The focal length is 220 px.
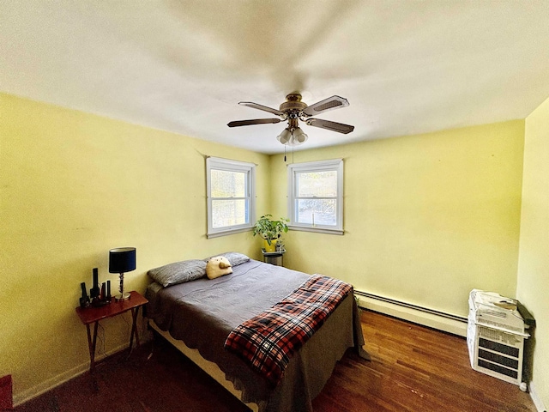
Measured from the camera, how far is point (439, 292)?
9.01 ft

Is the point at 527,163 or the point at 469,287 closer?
the point at 527,163

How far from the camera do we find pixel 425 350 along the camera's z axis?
7.67 feet

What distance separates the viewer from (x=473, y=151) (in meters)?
2.49

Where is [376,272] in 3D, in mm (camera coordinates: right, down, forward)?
(1468, 960, 3199)

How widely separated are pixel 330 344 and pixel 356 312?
580 millimetres

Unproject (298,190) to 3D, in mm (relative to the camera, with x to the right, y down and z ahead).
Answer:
(426, -287, 4004)

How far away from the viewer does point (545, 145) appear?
1809 mm

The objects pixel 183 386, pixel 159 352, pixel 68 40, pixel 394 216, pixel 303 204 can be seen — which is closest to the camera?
pixel 68 40

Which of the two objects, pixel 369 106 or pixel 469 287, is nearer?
pixel 369 106

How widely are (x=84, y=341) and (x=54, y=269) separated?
756mm

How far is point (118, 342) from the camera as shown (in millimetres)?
2332

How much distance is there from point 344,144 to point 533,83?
6.49ft

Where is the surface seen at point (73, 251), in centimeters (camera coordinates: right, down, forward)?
(-184, 42, 203)

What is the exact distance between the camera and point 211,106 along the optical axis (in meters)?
1.98

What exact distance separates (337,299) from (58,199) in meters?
2.66

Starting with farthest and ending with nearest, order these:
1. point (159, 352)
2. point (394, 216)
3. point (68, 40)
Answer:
point (394, 216)
point (159, 352)
point (68, 40)

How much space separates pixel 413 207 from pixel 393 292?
1202mm

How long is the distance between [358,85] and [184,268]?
2.54 metres

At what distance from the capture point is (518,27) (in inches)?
41.2

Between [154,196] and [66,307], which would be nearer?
[66,307]

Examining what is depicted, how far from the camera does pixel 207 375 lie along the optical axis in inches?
80.4

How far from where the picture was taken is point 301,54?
4.09ft
